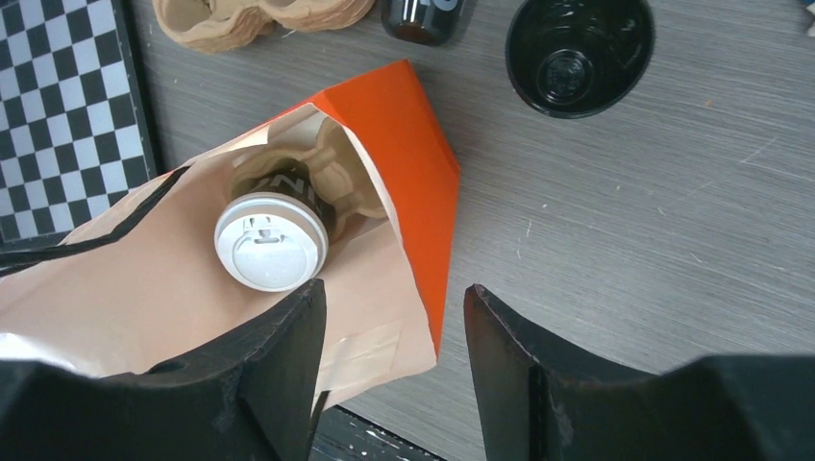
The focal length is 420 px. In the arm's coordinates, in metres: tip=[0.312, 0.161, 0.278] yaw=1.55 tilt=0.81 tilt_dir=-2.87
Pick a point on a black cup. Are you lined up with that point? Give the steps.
Black cup: at (579, 40)
Going straight down, the gripper lands at: (477, 226)
Gap right in the picture ~ 0.080 m
Gap up in the picture ~ 0.150 m
Picture right, in the arm's axes = (cos(yaw), sin(yaw)) = (cos(1.55), sin(1.55)) = (0.021, 1.000)
Picture up, in the arm's axes = (-sin(yaw), cos(yaw)) = (-1.000, 0.021)
Move = gap right * picture right + gap up * picture up = 0.080 * (0.021, 1.000) + 0.150 * (-1.000, 0.021) = (-0.148, 0.083) m
New position = tip + move = (0.312, 0.161) + (-0.148, 0.083) = (0.164, 0.244) m
Length of the move = sqrt((-0.148)**2 + 0.083**2) = 0.170 m
Lined up (within 0.02 m)? 0.170 >= 0.02, so no
